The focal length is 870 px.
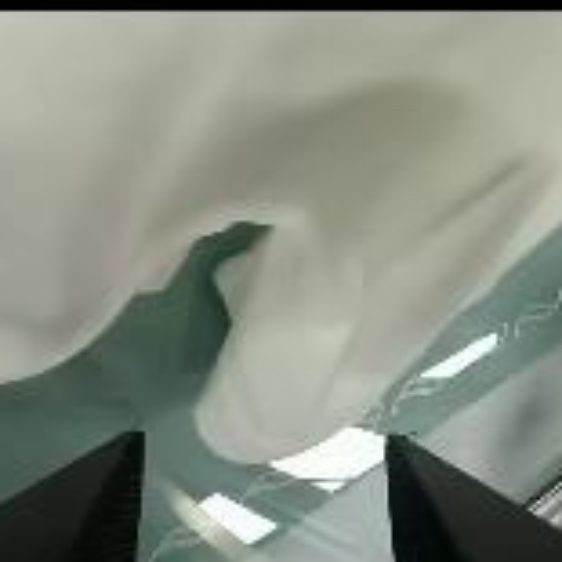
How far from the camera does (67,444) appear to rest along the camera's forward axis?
0.25 m

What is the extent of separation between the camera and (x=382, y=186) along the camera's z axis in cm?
31.2

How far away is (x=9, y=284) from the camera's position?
0.24 metres

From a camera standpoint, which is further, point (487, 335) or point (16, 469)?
point (487, 335)

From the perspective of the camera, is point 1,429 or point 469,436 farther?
point 469,436

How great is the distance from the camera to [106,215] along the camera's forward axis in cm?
25.3

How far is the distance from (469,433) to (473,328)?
4.2 cm

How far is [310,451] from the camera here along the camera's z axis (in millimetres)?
298

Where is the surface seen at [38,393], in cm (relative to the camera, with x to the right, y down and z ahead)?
(-6.8, 3.2, 24.3)

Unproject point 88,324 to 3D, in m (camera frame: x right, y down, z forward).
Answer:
(-0.055, 0.013, 0.251)

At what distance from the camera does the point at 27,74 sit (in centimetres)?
23.8

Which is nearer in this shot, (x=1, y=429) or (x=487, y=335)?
(x=1, y=429)

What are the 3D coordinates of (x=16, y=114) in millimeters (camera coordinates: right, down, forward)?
(-71, -45, 236)

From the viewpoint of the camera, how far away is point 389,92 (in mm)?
309

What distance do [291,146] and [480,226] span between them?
0.09 metres

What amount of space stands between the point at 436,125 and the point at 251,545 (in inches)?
6.47

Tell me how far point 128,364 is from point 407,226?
0.12m

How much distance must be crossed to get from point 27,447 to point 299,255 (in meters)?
0.11

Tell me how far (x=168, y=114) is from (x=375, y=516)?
161 millimetres

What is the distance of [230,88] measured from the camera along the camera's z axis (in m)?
0.27

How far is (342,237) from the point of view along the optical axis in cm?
30.4
